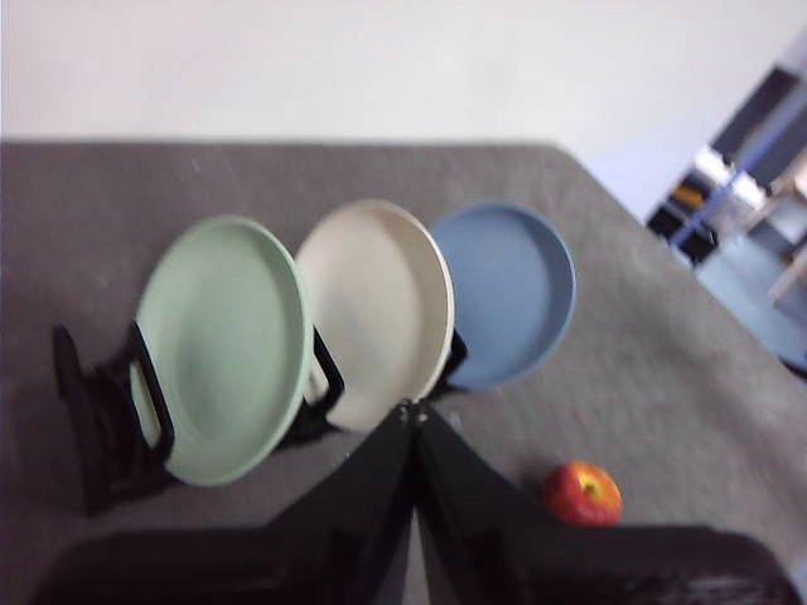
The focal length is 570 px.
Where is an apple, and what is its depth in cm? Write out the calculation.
Location: (578, 492)
Edge pixels: (541, 492), (619, 492)
Apparent span = 619 - 541 = 78 px
Physical span: about 6.9 cm
Distance from the camera = focal length * physical span / apparent span = 570 * 6.9 / 78 = 50.4 cm
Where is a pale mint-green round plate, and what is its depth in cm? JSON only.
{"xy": [225, 324], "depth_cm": 45.2}
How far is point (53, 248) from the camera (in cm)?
55.6
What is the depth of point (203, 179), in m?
0.701
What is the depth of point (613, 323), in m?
0.799
